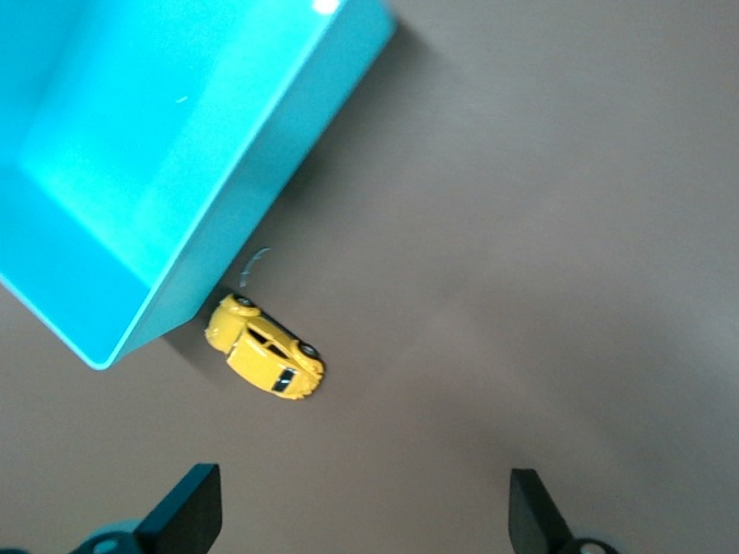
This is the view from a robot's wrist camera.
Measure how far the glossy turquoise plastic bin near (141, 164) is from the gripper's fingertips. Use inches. Approx. 14.7in
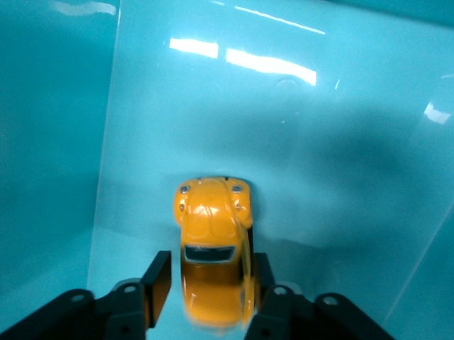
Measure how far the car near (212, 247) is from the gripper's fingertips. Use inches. Approx. 1.1in
